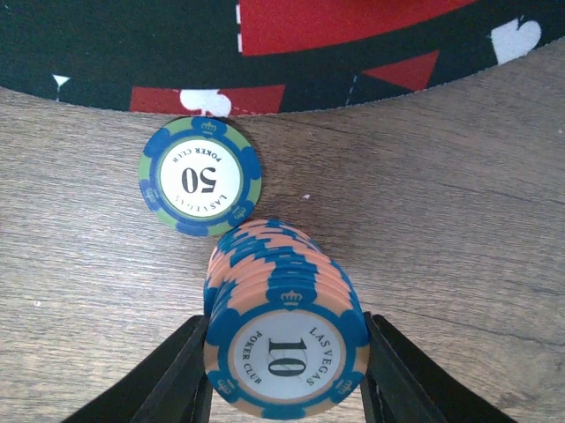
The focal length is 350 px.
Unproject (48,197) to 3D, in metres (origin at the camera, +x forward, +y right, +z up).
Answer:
(0.115, -0.078, 0.005)

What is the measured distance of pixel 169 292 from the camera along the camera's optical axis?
128 millimetres

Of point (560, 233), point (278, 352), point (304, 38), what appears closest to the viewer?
point (278, 352)

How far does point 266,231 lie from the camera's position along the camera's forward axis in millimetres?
104

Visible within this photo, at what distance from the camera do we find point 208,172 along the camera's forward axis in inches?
4.40

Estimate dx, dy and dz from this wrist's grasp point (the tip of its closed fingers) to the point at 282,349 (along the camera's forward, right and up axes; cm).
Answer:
(-1.5, -0.1, 0.2)

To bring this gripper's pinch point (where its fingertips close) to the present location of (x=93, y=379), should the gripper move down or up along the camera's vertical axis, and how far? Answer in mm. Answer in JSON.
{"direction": "down", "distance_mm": 34}

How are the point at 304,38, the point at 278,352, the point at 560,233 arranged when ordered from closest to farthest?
the point at 278,352
the point at 304,38
the point at 560,233

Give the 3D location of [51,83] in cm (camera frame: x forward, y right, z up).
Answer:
(10.1, -6.8, 3.8)

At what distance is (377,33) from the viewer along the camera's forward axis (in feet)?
0.334

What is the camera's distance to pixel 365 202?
121 mm

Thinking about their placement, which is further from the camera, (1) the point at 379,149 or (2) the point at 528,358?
(2) the point at 528,358

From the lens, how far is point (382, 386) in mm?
75

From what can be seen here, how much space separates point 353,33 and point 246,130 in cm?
4.3

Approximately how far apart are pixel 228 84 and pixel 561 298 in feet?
0.498

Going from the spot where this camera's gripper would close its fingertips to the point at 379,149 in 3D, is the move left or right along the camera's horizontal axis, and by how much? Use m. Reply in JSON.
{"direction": "right", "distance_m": 0.031}

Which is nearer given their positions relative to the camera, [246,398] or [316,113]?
[246,398]

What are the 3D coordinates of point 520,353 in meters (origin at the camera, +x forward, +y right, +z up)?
(0.145, 0.102, -0.061)

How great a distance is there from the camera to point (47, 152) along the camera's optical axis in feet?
0.362

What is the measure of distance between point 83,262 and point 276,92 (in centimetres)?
9.0

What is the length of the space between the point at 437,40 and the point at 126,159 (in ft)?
0.341

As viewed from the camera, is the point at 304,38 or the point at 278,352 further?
the point at 304,38

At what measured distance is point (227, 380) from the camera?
0.082 metres

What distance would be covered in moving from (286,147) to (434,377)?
7.8 cm

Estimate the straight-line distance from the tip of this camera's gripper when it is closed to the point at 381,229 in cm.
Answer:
5.3

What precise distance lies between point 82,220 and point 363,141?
0.326ft

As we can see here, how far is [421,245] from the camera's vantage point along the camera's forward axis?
127mm
